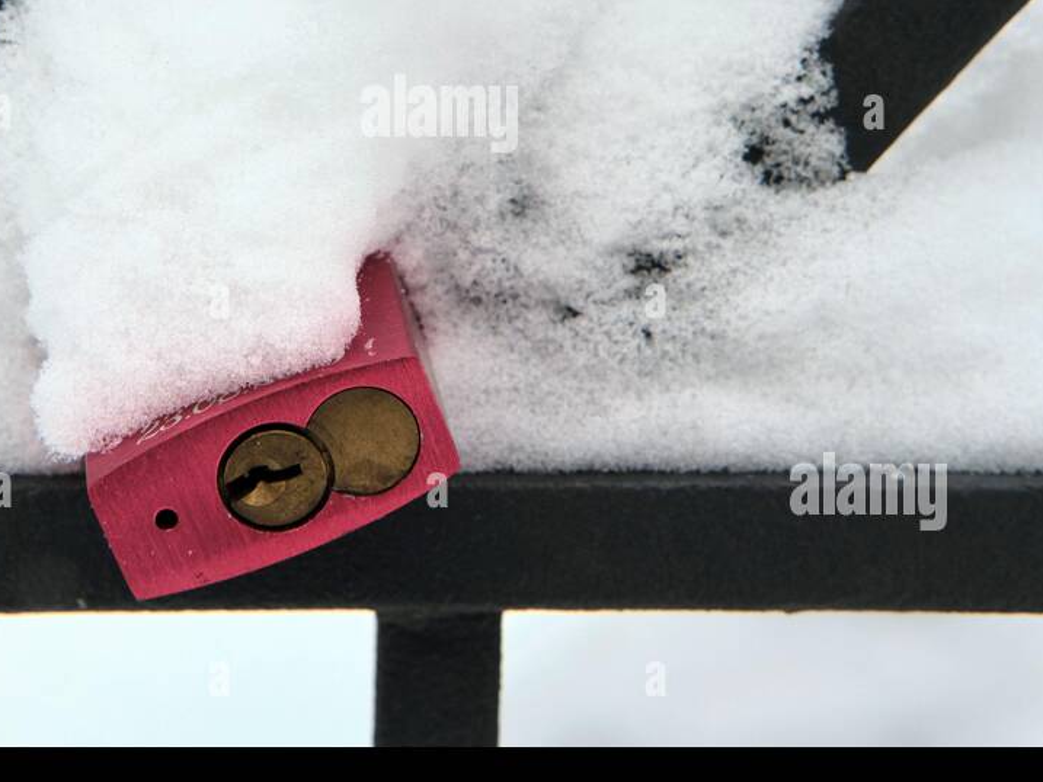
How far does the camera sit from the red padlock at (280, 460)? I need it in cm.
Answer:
roughly 16.7 centimetres
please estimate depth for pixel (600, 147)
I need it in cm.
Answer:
roughly 20.1 centimetres
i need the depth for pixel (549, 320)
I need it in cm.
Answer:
roughly 20.3 centimetres
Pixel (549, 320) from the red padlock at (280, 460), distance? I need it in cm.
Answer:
roughly 4.9 centimetres
